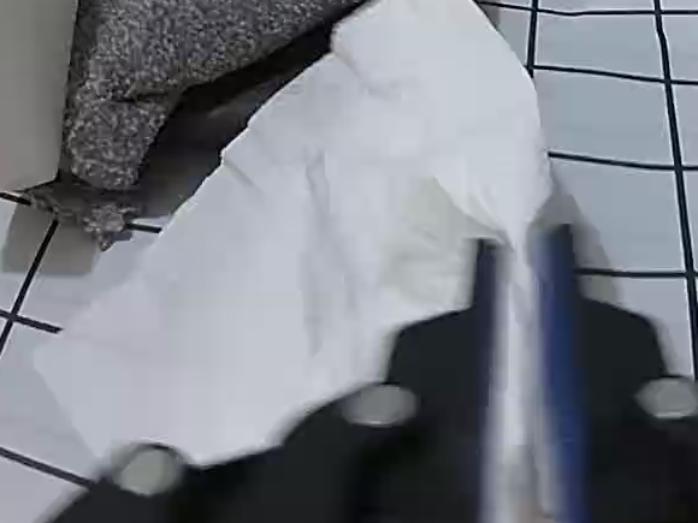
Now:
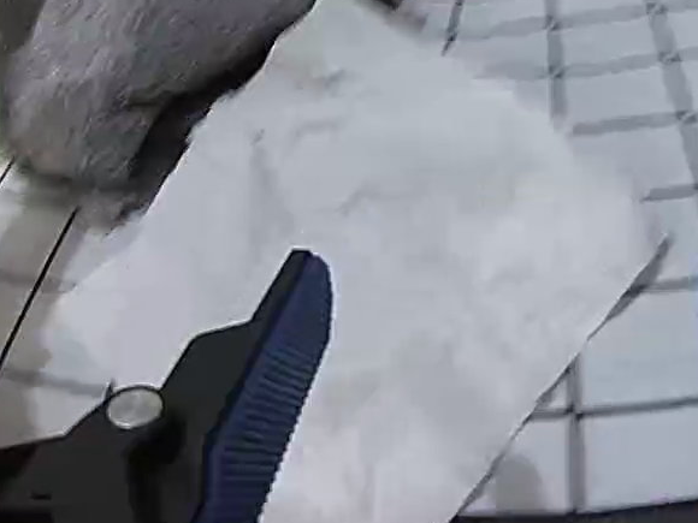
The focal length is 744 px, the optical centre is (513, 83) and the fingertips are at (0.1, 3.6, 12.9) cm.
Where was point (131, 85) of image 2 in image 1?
[140, 67]
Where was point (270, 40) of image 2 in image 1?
[334, 17]
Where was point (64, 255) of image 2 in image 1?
[43, 279]
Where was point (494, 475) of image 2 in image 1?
out of view
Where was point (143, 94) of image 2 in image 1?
[156, 81]
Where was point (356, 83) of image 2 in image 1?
[435, 98]
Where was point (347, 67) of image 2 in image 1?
[424, 75]
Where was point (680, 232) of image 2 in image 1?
out of view
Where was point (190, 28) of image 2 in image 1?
out of view
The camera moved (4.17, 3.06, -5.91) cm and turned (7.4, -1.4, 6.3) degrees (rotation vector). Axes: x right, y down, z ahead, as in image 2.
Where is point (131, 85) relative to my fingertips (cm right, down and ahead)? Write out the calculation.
Same point in image 1: (140, 67)
Lens distortion: large, but it has little effect on this depth
Corrected for the turn = (140, 67) rotated by (-7.4, 1.4, -6.3) degrees = (165, 203)
Disparity in y = 203 − 85 = 118 px
Pixels from centre = 203 − 83 = 120 px
Depth = (focal length × move down − pixels from centre × move ahead) / disparity = (744 × 3.06 − 120 × (-5.91)) / 118 = (2276.64 − (-709.2)) / 118 = 2985.84 / 118 = 25.3 cm
Right of the camera ≈ -14.3 cm
Down from the camera ≈ 0.1 cm
From the fingertips = (right, down, depth) − fingertips = (-14.3, 0.1, 25.3) − (0.1, 3.6, 12.9) = (-14.4, -3.5, 12.4) cm
Between the fingers? no
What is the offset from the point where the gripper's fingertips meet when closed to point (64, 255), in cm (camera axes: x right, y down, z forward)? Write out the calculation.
Same point in image 1: (43, 279)
Lens distortion: large, but it has little effect on this depth
Corrected for the turn = (43, 279) rotated by (-7.4, 1.4, -6.3) degrees = (77, 434)
Disparity in y = 434 − 255 = 179 px
Pixels from centre = 434 − 83 = 351 px
Depth = (focal length × move down − pixels from centre × move ahead) / disparity = (744 × 3.06 − 351 × (-5.91)) / 179 = (2276.64 − (-2074.41)) / 179 = 4351.05 / 179 = 24.3 cm
Right of the camera ≈ -17.3 cm
Down from the camera ≈ 6.6 cm
From the fingertips = (right, down, depth) − fingertips = (-17.3, 6.6, 24.3) − (0.1, 3.6, 12.9) = (-17.4, 3.0, 11.4) cm
Between the fingers? no
